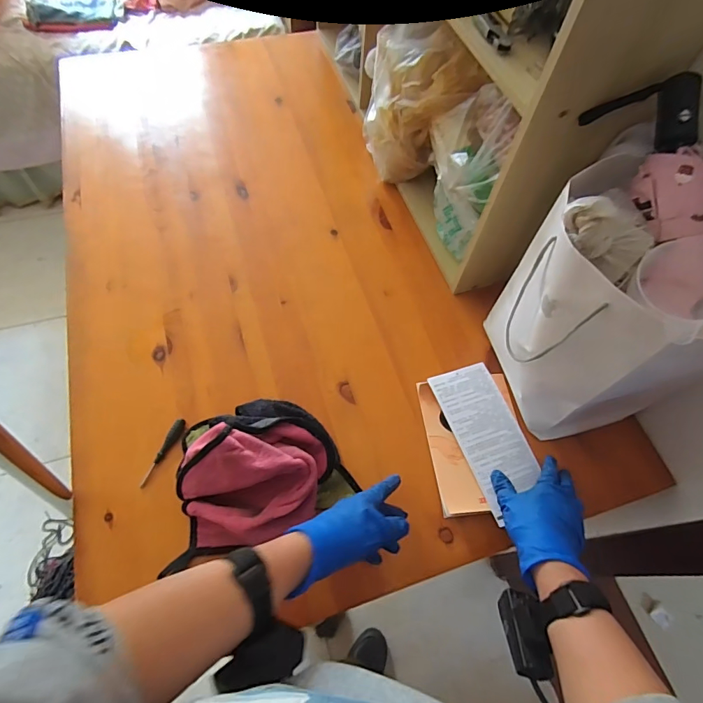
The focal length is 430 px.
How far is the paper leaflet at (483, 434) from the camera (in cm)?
58.1
